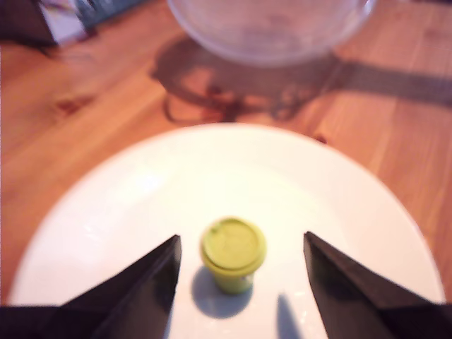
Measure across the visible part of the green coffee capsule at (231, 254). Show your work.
True span: about 2.8 cm
Edges: (201, 238), (258, 268)
Span in the image = sqrt((258 - 201)^2 + (268 - 238)^2) = 64 px
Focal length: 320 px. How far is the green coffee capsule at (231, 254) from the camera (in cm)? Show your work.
Distance = focal length * true span / span in the image = 320 * 2.8 / 64 = 14.0 cm
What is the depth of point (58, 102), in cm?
28.8
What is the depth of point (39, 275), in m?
0.155
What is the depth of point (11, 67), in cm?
33.1
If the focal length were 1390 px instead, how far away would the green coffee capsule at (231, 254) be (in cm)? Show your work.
Distance = focal length * true span / span in the image = 1390 * 2.8 / 64 = 60.8 cm
